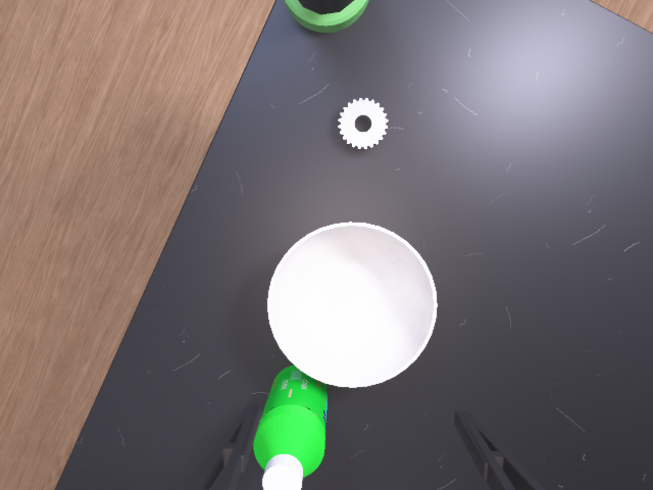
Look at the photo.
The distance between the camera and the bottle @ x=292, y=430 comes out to 344 millimetres.
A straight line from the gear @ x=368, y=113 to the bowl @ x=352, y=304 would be 198 millimetres long.
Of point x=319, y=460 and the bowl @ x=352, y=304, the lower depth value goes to point x=319, y=460.
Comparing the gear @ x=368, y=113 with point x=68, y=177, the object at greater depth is point x=68, y=177.
